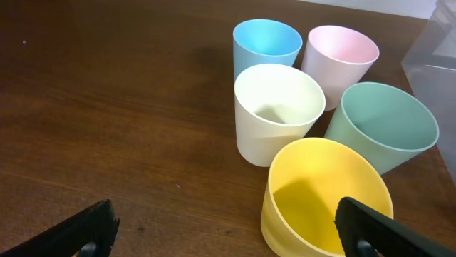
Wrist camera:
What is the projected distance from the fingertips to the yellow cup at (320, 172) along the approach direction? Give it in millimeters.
80 mm
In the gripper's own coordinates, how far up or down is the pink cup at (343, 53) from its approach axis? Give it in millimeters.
Up by 31 mm
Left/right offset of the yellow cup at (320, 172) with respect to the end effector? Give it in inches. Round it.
Right by 3 in
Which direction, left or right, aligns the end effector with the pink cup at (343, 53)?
Right
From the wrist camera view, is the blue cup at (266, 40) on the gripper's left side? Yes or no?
No
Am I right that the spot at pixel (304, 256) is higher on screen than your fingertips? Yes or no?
No
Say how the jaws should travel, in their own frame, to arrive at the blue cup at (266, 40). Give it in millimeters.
Right by 47 mm, up by 45 mm and forward by 234 mm
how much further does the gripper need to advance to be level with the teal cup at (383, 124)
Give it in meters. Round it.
0.14 m
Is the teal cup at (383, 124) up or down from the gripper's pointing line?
Down
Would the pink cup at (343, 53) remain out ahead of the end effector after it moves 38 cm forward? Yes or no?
No
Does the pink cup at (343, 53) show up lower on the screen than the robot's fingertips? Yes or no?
No
